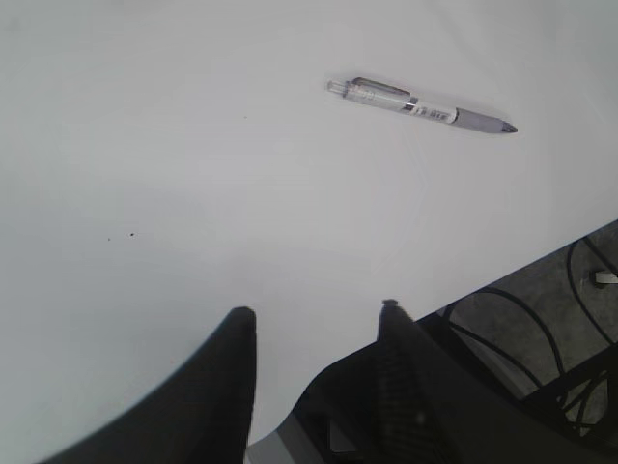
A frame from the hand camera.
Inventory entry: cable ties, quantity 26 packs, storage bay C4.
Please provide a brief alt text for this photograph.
A robot's gripper reaches over a pale tabletop, with cables visible beyond the table's edge.
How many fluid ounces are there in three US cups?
There are 24 US fluid ounces in three US cups.
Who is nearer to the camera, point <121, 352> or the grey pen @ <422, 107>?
point <121, 352>
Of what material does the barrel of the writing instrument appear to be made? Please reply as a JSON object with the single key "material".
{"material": "plastic"}
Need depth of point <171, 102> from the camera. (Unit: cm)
28.7 centimetres
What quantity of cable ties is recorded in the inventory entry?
26 packs
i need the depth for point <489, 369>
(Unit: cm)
61.1 centimetres
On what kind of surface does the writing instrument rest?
It rests on a smooth, white or pale grey tabletop.
